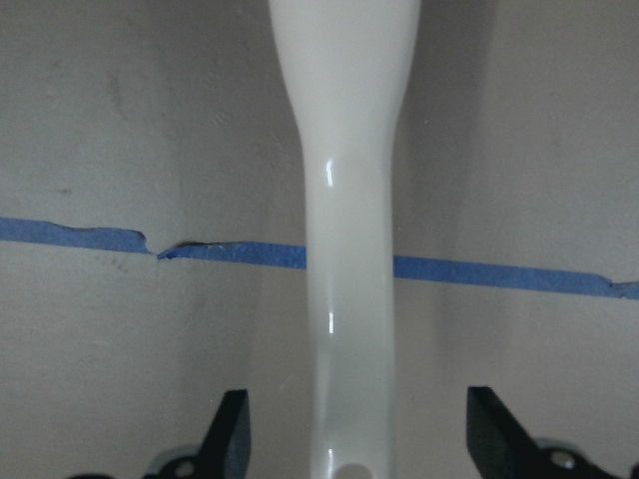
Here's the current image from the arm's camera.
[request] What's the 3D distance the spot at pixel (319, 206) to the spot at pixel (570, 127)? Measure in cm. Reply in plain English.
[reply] Best guess: 10.9 centimeters.
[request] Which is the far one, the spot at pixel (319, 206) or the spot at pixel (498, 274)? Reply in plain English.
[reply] My answer is the spot at pixel (498, 274).
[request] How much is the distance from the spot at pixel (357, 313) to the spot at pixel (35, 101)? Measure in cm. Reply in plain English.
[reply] Approximately 14.5 centimeters.
